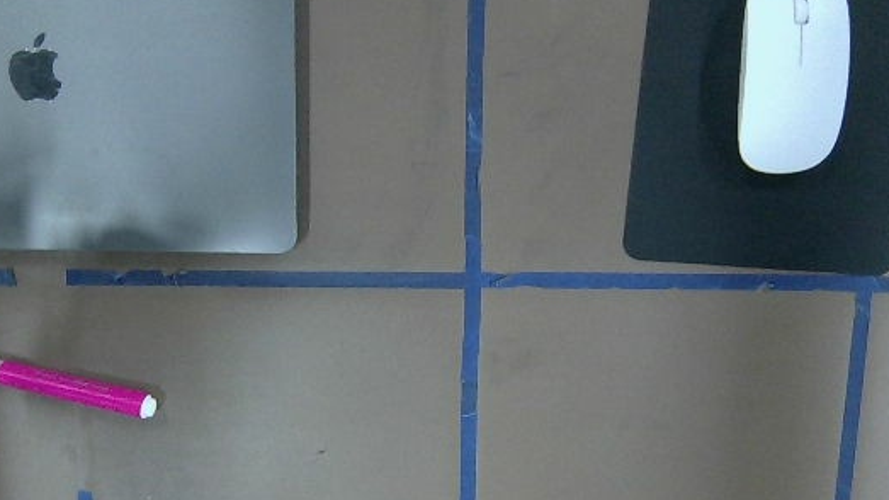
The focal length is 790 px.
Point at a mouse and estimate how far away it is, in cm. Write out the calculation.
Position in the image: (794, 45)
Endpoints: (742, 67), (847, 73)
Size in pixels = √((847 - 742)² + (73 - 67)²) = 105 px
Real size ≈ 5.9 cm
Distance = focal length × real size / size in pixels = 790 × 5.9 / 105 = 44.4 cm
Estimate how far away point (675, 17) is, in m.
0.456
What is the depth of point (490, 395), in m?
0.495
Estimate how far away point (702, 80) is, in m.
0.462
